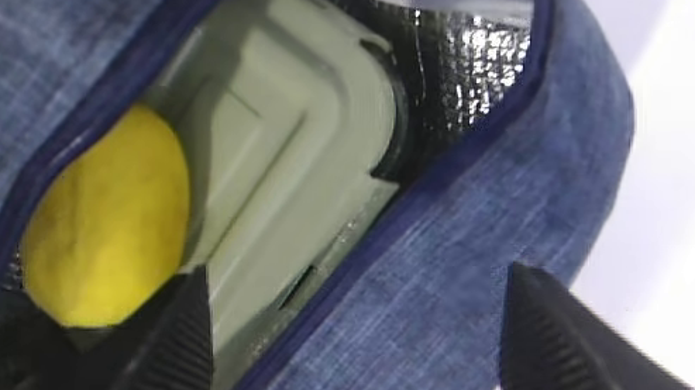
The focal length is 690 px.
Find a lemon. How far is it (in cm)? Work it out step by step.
Pixel: (109, 218)
Endpoints: (36, 304), (184, 156)
Size in the image = sqrt((184 - 36)^2 + (304 - 156)^2) = 209 px
Actual size ≈ 6.0 cm
Distance from the camera = focal length * actual size / size in the image = 690 * 6.0 / 209 = 19.8 cm
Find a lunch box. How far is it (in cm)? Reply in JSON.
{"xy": [284, 156], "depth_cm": 21.0}
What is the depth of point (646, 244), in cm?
22.8
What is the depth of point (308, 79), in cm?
20.9
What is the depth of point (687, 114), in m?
0.23
